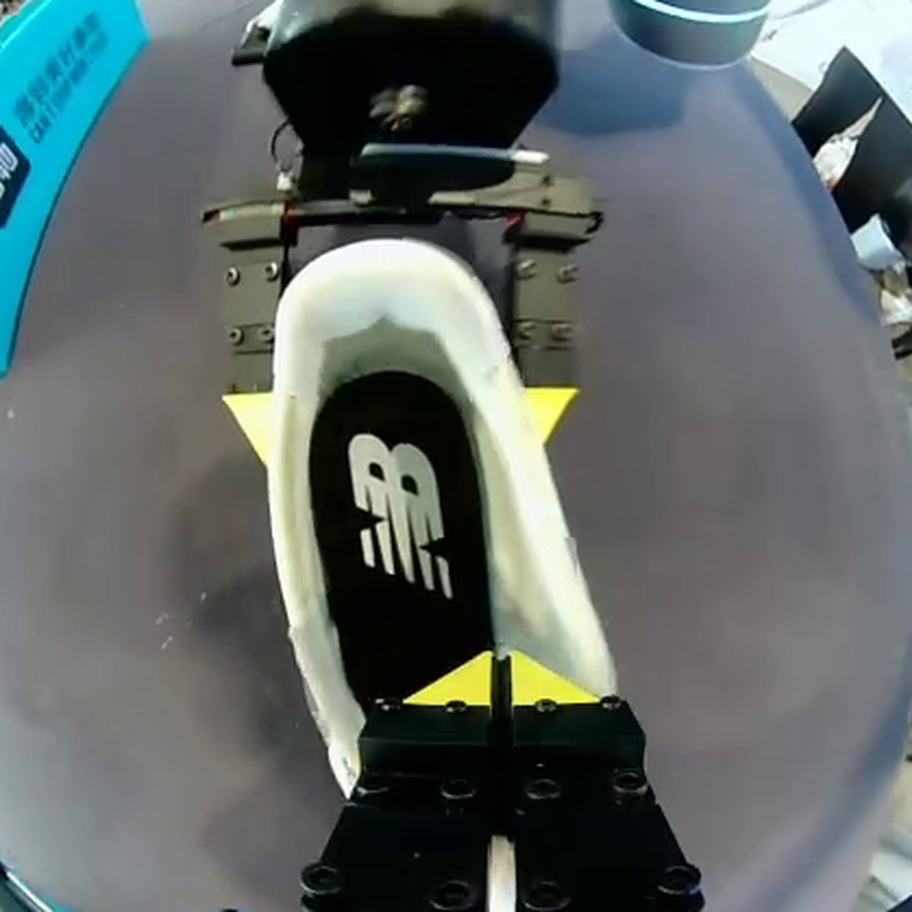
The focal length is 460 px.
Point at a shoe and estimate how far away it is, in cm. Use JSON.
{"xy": [416, 521], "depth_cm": 15.6}
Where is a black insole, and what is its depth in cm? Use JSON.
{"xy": [392, 473], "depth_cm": 15.5}
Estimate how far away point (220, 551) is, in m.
0.172
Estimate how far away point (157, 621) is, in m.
0.161
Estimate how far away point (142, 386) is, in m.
0.168
